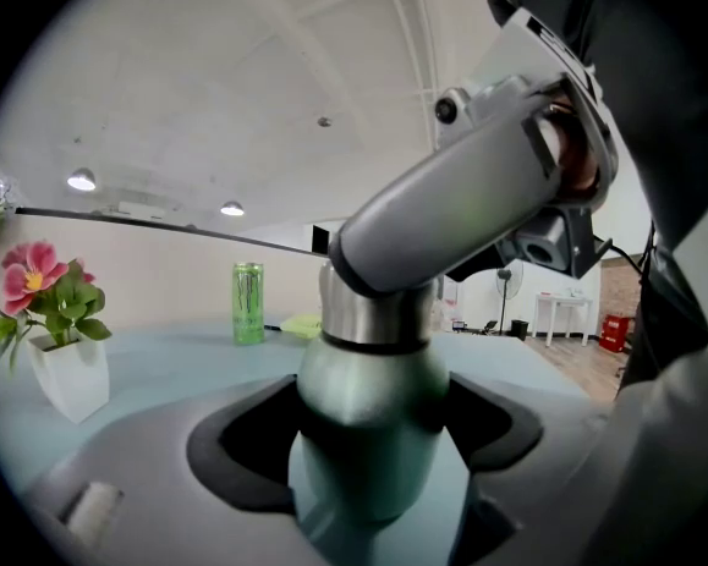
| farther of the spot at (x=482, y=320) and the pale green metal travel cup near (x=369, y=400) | the spot at (x=482, y=320) |
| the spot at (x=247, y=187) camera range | 4.62 meters |
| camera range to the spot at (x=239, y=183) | 4.33 meters |
